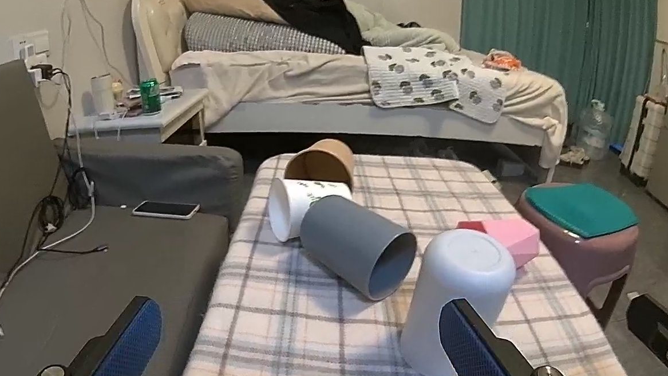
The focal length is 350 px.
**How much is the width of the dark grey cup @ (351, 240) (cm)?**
6.6

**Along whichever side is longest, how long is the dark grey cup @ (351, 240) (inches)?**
4.6

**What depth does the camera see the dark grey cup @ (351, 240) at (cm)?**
30.7

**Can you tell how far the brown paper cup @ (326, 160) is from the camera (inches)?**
17.2

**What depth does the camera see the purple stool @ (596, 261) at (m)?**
0.458

